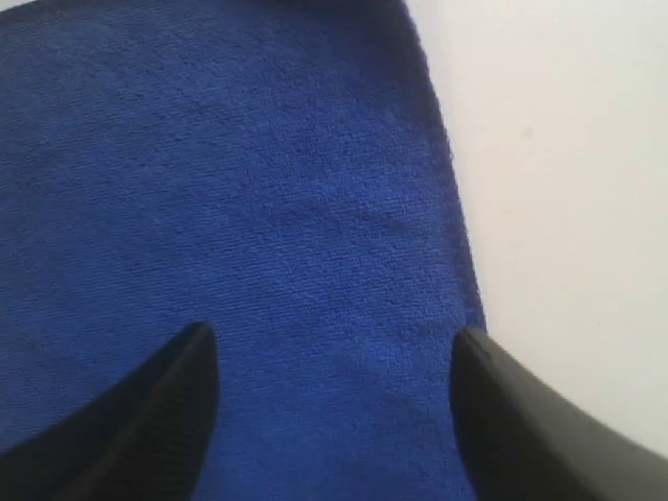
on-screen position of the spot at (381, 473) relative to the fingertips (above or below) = Below
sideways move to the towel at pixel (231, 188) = Left by 3.1 cm
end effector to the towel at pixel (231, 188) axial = 5.8 cm
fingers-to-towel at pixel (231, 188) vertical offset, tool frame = Up by 2.6 cm
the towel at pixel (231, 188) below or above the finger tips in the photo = Above
